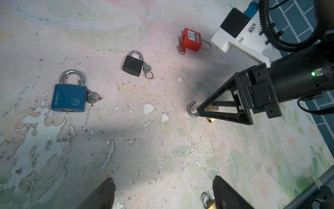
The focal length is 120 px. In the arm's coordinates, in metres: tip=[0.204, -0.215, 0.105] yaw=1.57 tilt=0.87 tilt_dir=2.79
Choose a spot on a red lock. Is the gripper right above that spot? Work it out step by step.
Red lock: pixel (191, 40)
Spot straight below the gripper: (137, 171)
Offset right in the picture ≈ 0.108 m
Offset up in the picture ≈ 0.267 m
Picture right, in the arm's axes = (cos(yaw), sin(yaw)) = (cos(1.57), sin(1.57)) = (0.001, 1.000)
Picture up, in the arm's axes = (-sin(yaw), cos(yaw)) = (-1.000, 0.001)
Move = offset right × picture right + offset up × picture up = 0.108 × (0.001, 1.000) + 0.267 × (-1.000, 0.001) = (-0.267, 0.108) m
New position = tip + move = (0.204, -0.215) + (-0.267, 0.108) = (-0.063, -0.107) m
Length of the move = √((-0.267)² + 0.108²) = 0.288 m
Lined up (within 0.02 m)? 0.288 ≥ 0.02, so no
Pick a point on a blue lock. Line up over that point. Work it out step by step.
Blue lock: pixel (69, 97)
Spot straight below the gripper: (137, 171)
Offset right in the picture ≈ -0.102 m
Offset up in the picture ≈ 0.093 m
Picture right, in the arm's axes = (cos(yaw), sin(yaw)) = (cos(1.57), sin(1.57)) = (0.001, 1.000)
Picture up, in the arm's axes = (-sin(yaw), cos(yaw)) = (-1.000, 0.001)
Move = offset right × picture right + offset up × picture up = -0.102 × (0.001, 1.000) + 0.093 × (-1.000, 0.001) = (-0.093, -0.102) m
New position = tip + move = (0.204, -0.215) + (-0.093, -0.102) = (0.111, -0.317) m
Length of the move = √((-0.093)² + (-0.102)²) = 0.138 m
Lined up before moving (within 0.02 m)? 0.138 ≥ 0.02, so no
